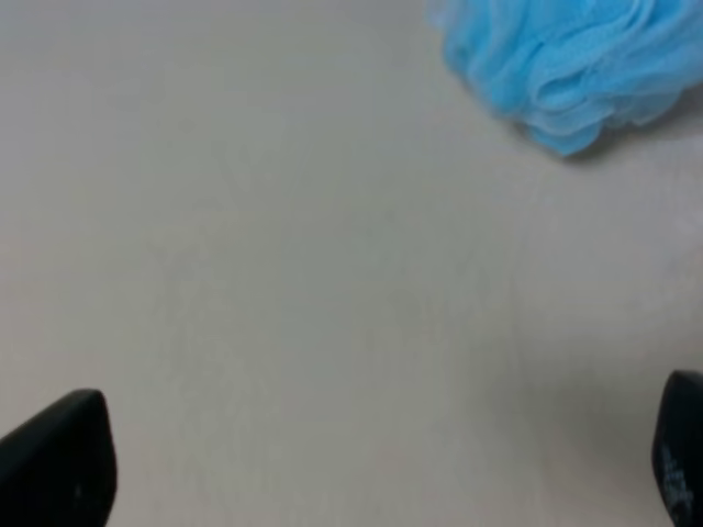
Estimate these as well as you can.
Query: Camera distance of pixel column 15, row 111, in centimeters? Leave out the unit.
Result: 41.5
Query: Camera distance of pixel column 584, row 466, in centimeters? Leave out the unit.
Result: 37.2
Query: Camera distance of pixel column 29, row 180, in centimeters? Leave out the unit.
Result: 40.7
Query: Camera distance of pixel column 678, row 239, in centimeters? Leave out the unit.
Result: 38.6
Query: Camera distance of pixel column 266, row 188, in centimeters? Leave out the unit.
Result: 40.1
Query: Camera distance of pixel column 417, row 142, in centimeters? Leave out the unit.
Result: 40.1
